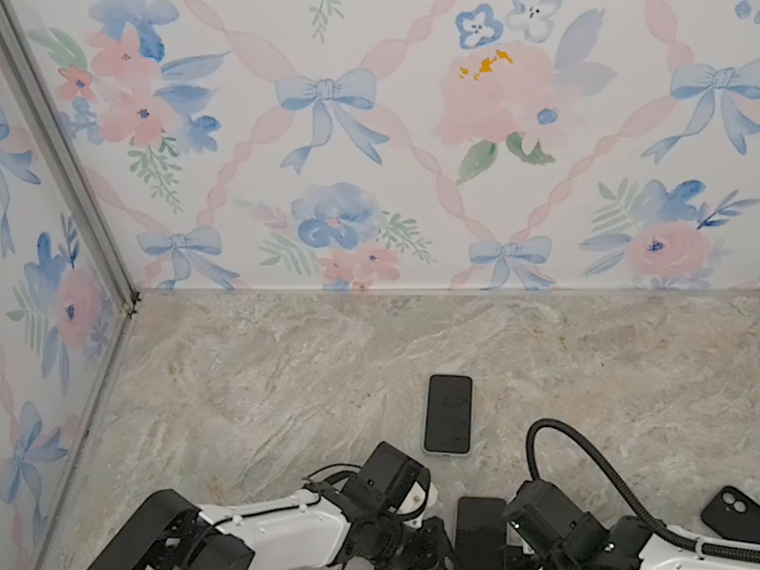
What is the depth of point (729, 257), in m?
1.21
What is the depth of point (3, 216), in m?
0.92
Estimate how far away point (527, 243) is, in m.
1.20
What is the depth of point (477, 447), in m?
1.04
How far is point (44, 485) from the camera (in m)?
1.01
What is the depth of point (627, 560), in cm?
62.3
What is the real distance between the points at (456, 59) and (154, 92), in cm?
42.6
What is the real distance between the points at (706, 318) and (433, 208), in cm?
51.7
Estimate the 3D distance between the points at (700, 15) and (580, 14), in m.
0.16
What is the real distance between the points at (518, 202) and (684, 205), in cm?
27.3
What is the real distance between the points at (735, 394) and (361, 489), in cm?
67.5
